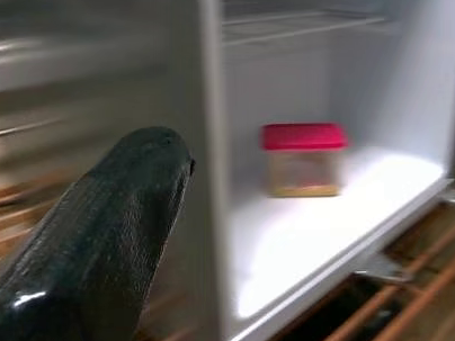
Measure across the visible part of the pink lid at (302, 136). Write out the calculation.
Actual size: about 8.7 cm
Edge pixels: (261, 136), (345, 136)
Size in pixels = 345 - 261 = 84 px
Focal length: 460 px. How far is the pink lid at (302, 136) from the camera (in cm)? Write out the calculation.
Depth = focal length * actual size / size in pixels = 460 * 8.7 / 84 = 47.6 cm
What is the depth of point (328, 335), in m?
0.39
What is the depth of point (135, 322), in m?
0.07
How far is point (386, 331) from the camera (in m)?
0.42
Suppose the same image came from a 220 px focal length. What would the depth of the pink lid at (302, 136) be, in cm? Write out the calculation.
Depth = focal length * actual size / size in pixels = 220 * 8.7 / 84 = 22.8 cm
